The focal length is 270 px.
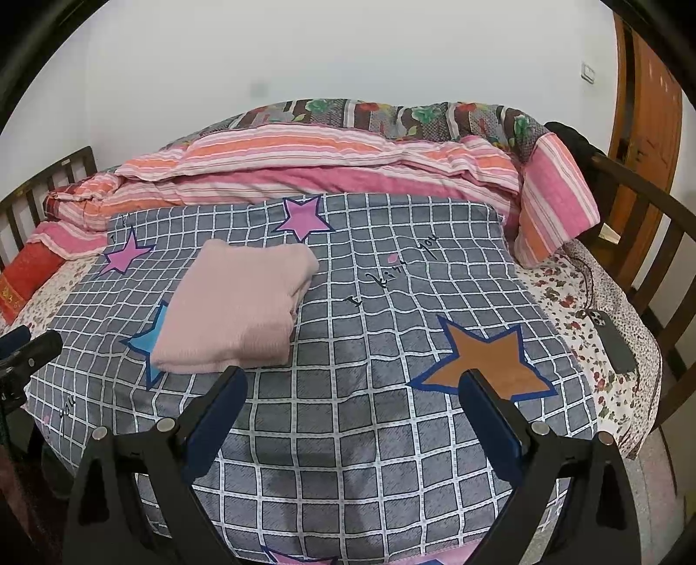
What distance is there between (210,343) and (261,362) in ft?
0.196

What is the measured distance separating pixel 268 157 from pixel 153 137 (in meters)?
0.614

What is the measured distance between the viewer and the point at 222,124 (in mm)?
561

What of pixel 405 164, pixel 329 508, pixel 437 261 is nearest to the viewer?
pixel 329 508

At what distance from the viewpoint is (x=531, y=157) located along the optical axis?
44.1cm

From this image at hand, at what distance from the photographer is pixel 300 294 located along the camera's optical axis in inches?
13.94

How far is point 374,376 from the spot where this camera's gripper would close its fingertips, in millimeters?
156

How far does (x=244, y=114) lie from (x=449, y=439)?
2.798ft

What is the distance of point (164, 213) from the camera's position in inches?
19.87

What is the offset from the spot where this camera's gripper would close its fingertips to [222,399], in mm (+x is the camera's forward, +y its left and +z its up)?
(-44, 49, -1)

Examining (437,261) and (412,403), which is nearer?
(412,403)

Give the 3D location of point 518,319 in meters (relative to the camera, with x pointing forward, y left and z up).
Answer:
(0.353, -0.252, -0.034)

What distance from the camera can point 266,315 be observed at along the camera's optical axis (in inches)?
11.10

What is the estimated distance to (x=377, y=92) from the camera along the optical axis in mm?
571

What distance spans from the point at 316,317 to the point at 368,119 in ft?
1.757

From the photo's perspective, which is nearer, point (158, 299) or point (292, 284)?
point (292, 284)

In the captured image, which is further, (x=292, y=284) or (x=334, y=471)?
(x=292, y=284)

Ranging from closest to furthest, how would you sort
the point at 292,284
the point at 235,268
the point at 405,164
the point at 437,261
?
the point at 292,284 → the point at 235,268 → the point at 437,261 → the point at 405,164

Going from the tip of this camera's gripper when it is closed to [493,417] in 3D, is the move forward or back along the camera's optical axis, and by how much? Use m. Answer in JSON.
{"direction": "back", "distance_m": 0.054}

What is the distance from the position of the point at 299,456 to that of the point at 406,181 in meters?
0.520

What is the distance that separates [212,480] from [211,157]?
2.017 ft

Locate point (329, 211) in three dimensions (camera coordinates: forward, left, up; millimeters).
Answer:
(517, 46, 169)

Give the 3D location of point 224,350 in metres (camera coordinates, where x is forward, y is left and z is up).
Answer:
(0.255, 0.135, -0.057)

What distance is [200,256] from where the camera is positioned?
409 millimetres

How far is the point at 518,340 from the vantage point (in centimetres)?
31.6

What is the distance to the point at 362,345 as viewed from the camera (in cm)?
30.8

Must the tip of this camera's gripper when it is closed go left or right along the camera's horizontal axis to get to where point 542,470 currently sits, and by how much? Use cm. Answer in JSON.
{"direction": "right", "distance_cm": 4.7}
